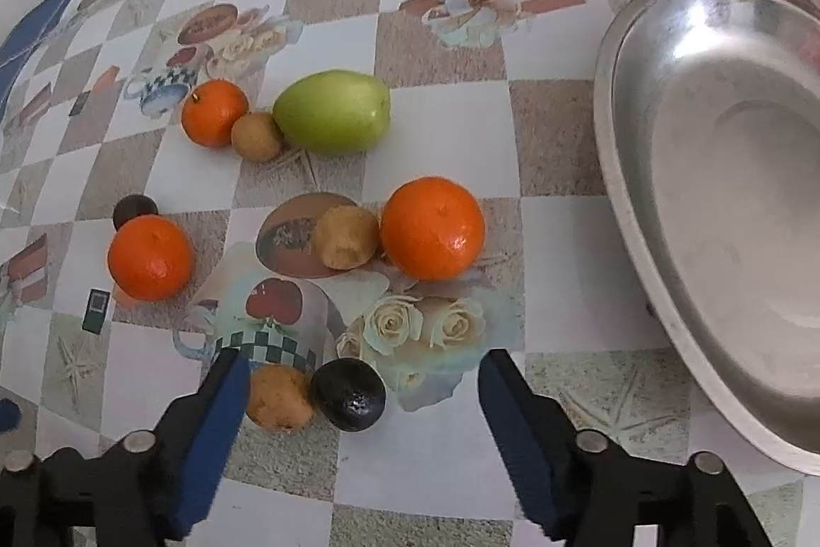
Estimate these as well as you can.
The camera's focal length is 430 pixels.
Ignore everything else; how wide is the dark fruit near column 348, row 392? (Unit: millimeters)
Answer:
26
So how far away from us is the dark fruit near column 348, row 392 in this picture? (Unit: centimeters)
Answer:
14
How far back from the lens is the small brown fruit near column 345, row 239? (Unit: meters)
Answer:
0.16
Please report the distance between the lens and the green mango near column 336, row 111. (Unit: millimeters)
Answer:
167
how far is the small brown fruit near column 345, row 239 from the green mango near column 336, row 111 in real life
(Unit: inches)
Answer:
2
